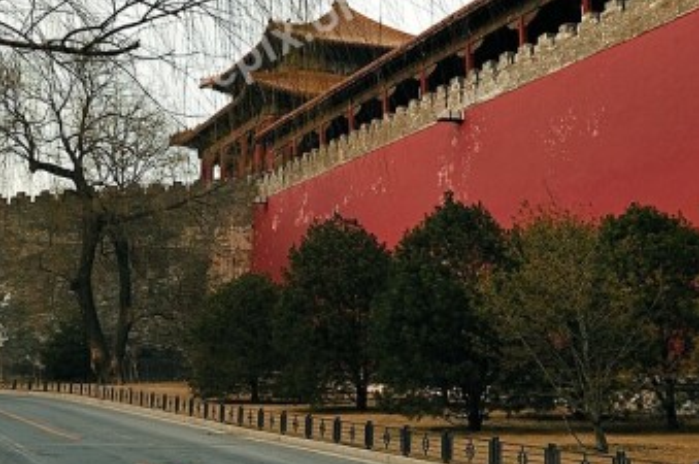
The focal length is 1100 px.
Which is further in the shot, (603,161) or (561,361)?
(603,161)

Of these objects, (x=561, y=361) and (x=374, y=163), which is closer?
(x=561, y=361)

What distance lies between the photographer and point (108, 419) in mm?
28781

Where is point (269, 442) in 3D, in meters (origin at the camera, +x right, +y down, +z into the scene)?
(-1.63, 4.18, 22.60)

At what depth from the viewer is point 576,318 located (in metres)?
18.7

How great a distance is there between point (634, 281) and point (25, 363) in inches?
1670

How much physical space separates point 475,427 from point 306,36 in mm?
19764

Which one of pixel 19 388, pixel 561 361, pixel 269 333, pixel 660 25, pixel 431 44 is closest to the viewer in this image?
pixel 431 44

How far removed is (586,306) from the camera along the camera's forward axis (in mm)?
18219

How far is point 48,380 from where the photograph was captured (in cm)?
5270

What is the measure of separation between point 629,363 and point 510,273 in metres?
2.73

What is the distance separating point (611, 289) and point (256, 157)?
13881 millimetres

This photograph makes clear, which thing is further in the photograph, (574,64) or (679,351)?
(574,64)

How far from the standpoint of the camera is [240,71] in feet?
13.7

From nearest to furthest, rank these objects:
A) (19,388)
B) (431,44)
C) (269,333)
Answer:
(431,44), (269,333), (19,388)

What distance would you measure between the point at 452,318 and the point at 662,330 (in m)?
4.21

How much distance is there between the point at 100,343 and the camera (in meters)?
48.0

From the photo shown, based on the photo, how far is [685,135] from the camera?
21.9 metres

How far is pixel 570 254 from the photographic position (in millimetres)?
18550

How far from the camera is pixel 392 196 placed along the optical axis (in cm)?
3489

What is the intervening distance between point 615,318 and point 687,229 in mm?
3400

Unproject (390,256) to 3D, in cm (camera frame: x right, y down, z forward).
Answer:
(107, 61, 2901)

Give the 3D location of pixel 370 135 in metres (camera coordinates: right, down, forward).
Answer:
(0.65, -3.11, 34.97)
